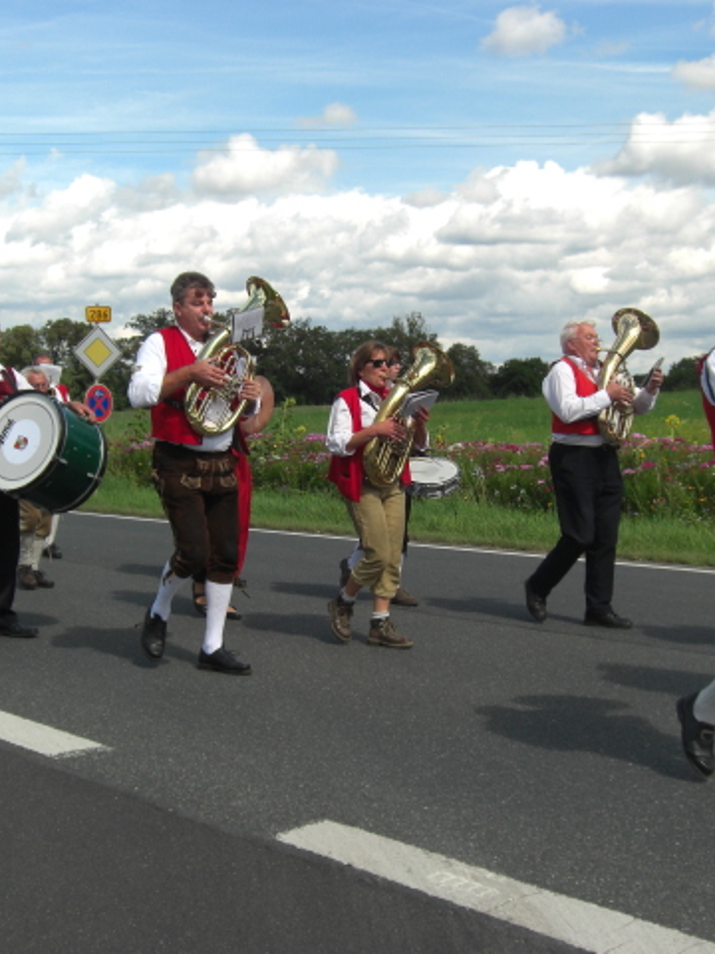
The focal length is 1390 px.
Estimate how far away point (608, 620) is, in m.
8.047
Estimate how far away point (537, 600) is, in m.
8.050
